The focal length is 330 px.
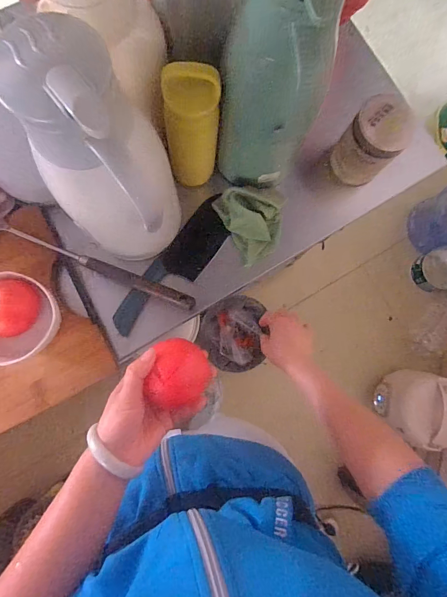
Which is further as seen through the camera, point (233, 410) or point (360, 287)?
point (360, 287)

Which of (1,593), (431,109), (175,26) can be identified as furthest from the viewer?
(431,109)

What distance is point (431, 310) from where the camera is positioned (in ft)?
4.07

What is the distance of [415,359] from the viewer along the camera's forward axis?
1214mm

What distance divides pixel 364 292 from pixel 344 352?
251mm

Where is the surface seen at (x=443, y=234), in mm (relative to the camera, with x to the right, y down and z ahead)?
(766, -222, 1163)

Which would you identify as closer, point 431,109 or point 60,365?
point 60,365

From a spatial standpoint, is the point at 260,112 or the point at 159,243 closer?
the point at 260,112

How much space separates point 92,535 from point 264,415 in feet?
3.02

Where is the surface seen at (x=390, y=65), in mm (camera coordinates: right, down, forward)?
(695, -964, 1386)

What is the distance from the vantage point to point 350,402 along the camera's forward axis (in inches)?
50.09

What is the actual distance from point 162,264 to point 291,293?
2.807 feet

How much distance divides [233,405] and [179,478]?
858 mm

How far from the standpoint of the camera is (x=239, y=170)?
0.50 metres

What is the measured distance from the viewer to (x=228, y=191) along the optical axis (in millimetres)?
508

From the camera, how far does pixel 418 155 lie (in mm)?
1457

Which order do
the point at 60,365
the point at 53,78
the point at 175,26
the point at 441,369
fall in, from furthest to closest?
the point at 441,369 > the point at 60,365 > the point at 175,26 > the point at 53,78

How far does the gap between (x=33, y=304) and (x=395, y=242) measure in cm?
126.4

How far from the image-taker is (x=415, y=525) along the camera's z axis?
301mm

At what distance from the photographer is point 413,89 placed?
1379 millimetres

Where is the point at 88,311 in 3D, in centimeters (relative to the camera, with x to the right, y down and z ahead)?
(-19.6, 1.8, 48.6)

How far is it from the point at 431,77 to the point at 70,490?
1756 mm

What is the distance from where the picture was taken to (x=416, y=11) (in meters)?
1.25
